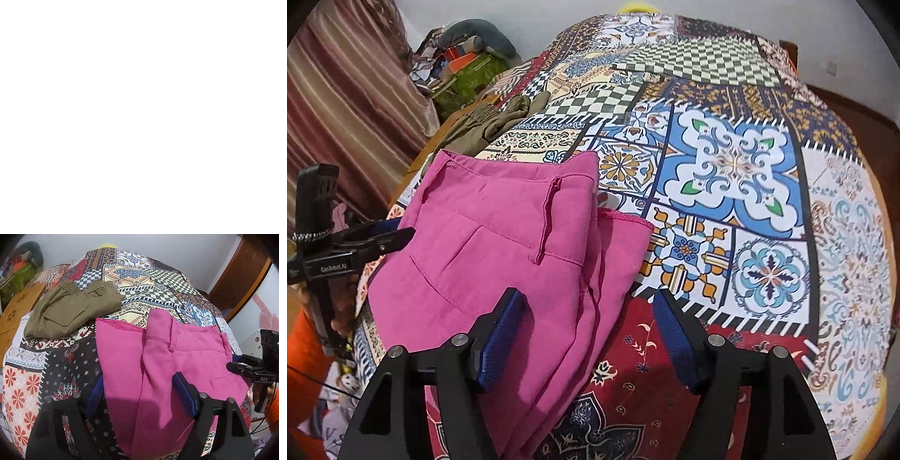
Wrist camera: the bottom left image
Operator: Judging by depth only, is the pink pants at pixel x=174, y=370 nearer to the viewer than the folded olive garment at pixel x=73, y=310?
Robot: yes
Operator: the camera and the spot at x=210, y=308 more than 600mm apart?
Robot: no
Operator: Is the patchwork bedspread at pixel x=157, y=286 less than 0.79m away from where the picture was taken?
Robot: yes
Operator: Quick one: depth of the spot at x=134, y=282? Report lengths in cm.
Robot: 30.6cm
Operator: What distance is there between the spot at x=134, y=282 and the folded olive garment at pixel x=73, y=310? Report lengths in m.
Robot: 0.216m
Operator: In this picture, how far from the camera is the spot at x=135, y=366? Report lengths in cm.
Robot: 11.4cm
